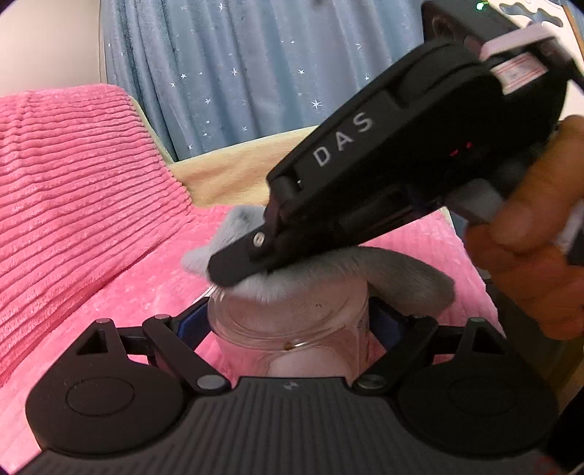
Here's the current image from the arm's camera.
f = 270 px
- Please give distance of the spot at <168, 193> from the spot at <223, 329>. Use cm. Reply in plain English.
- Straight-line distance, the spot at <168, 193> to the spot at <223, 329>: 58.7 centimetres.
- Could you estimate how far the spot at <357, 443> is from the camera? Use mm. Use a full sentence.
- Measured from the camera, the spot at <357, 443> is 41 millimetres away.
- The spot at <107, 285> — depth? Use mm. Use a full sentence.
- The spot at <107, 285> sits 388 millimetres from the camera.
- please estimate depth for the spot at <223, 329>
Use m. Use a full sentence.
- From the viewpoint of this photo, the spot at <223, 329> is 0.114 metres away.
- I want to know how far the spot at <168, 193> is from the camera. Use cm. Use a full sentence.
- From the viewpoint of this photo, the spot at <168, 193> is 61.1 centimetres away.
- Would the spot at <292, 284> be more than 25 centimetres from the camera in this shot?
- no
